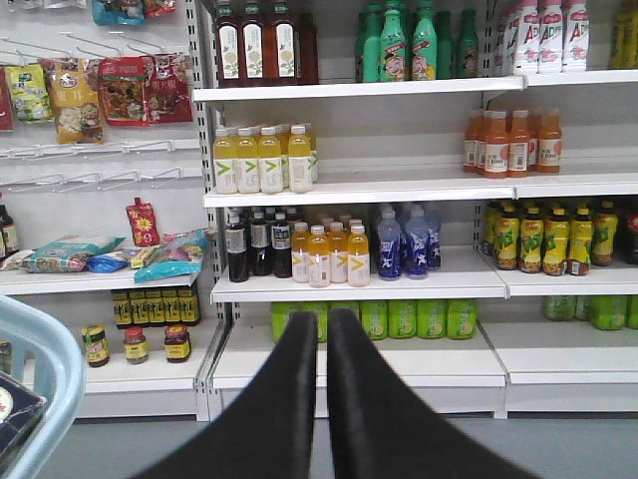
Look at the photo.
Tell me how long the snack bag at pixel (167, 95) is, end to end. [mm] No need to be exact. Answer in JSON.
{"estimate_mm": 212}
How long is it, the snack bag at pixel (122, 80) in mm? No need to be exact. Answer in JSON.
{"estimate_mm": 218}
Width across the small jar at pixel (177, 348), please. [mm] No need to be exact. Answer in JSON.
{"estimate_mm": 76}
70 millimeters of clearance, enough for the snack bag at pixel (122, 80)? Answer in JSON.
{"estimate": false}
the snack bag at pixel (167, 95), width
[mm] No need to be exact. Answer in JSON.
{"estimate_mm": 133}
